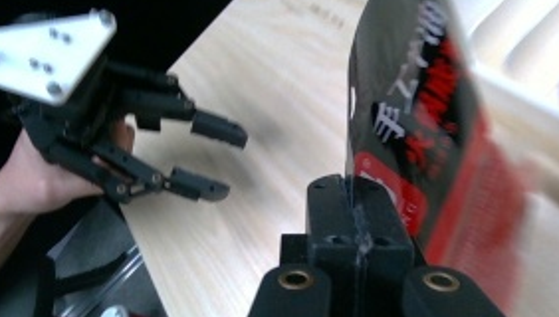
Relative to the camera, the spot at (x=494, y=0) sits at a depth of 241 mm.
Measured from the camera, the farther of the black-and-red packet located at (x=419, y=117) and the spot at (x=290, y=216) is the spot at (x=290, y=216).
Of the spot at (x=183, y=0) and the spot at (x=391, y=100), the one nearer the lens is the spot at (x=391, y=100).
